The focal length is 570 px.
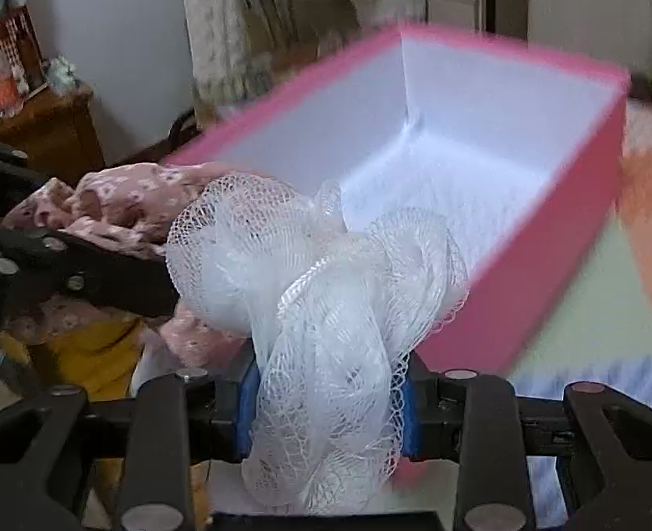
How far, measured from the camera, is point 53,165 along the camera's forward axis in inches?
45.63

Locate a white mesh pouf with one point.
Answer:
[315, 285]

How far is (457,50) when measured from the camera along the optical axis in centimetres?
43.3

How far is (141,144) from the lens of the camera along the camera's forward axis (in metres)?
1.718

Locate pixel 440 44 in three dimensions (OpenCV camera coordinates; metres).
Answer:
(0.093, -0.178, 0.442)

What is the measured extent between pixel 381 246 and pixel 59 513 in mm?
85

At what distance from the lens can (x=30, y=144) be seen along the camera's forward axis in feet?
3.600

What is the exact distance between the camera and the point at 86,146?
119.6 centimetres

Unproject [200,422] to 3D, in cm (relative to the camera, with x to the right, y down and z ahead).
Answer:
(-2.1, 2.7, 9.5)

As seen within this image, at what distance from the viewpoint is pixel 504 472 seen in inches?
2.64

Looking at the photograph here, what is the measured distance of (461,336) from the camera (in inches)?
9.82

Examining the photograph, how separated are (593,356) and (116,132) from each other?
5.212ft

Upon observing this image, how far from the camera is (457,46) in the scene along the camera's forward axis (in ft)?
1.412

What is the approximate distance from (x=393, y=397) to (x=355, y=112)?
15.00 inches

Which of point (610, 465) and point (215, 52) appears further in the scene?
point (215, 52)

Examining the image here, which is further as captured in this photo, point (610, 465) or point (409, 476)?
point (409, 476)

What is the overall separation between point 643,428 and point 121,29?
1.688 m

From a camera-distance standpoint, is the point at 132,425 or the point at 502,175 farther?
the point at 502,175
